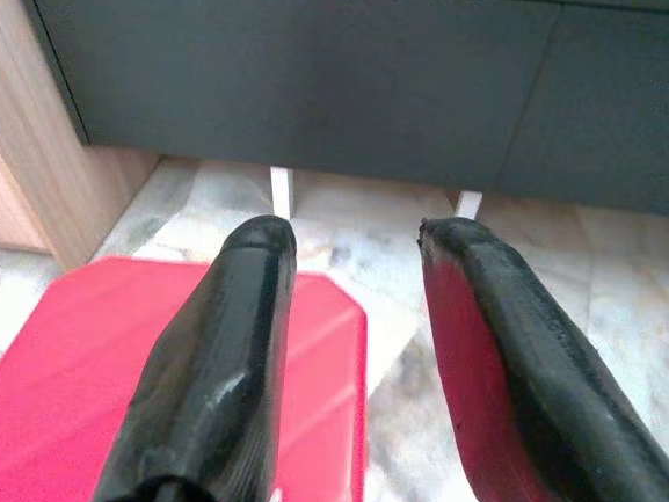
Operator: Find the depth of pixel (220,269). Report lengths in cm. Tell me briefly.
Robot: 7.1 cm or so.
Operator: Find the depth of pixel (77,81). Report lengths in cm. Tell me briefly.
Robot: 75.6 cm or so.
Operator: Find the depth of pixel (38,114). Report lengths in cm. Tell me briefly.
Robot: 76.8 cm or so.
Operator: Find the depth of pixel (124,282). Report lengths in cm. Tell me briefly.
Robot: 37.6 cm or so.
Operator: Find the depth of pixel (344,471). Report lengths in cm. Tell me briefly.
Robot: 28.0 cm or so.
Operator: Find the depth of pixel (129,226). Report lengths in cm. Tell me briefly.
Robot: 106.7 cm or so.
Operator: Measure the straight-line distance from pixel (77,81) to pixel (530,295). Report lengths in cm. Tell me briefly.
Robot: roughly 87.5 cm
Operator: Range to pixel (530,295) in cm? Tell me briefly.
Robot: Around 6.5 cm.
